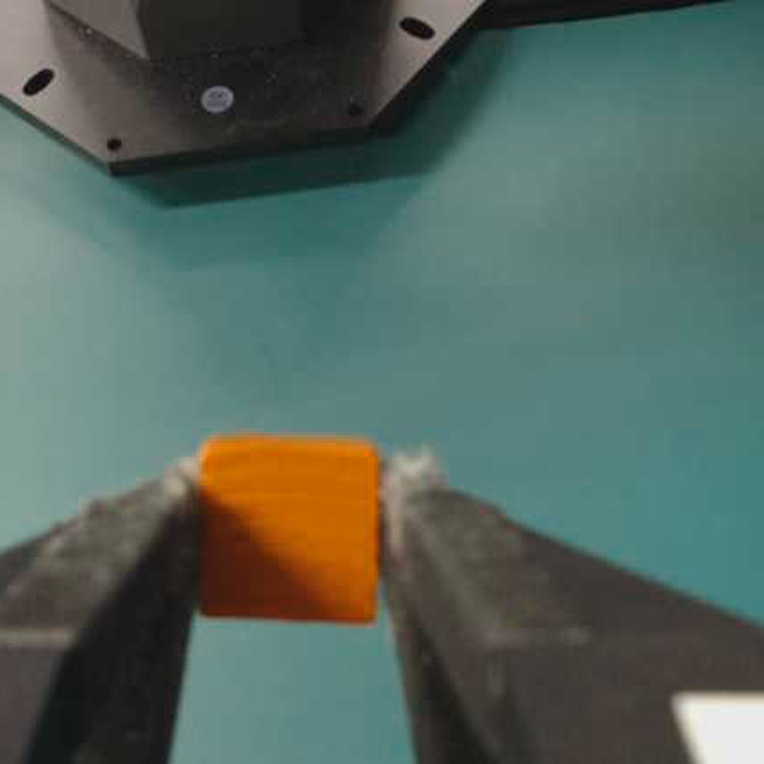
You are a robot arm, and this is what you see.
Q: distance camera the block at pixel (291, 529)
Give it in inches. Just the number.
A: 5.8
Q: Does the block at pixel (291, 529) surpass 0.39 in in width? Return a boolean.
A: True
